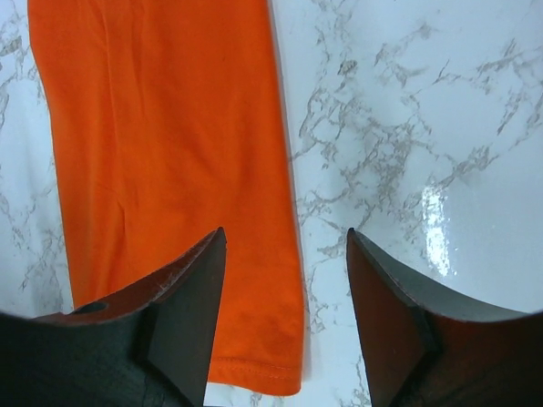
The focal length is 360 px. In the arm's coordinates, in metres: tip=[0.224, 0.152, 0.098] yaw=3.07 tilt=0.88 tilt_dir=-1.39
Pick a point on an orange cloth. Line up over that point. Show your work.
Orange cloth: pixel (157, 60)
Spot straight below the gripper: (325, 217)
Offset right in the picture ≈ -0.114 m
Offset up in the picture ≈ 0.109 m
Picture right, in the arm's axes = (cos(yaw), sin(yaw)) = (cos(3.07), sin(3.07)) = (-0.997, 0.072)
Picture up, in the arm's axes = (-sin(yaw), cos(yaw)) = (-0.072, -0.997)
Move = offset right * picture right + offset up * picture up = -0.114 * (-0.997, 0.072) + 0.109 * (-0.072, -0.997) = (0.106, -0.117) m
Goal = tip + move = (0.224, 0.152) + (0.106, -0.117) = (0.330, 0.035) m
Length of the move = sqrt(0.106^2 + (-0.117)^2) = 0.158 m
Lined up to begin with (within 0.02 m)? 0.158 >= 0.02, so no
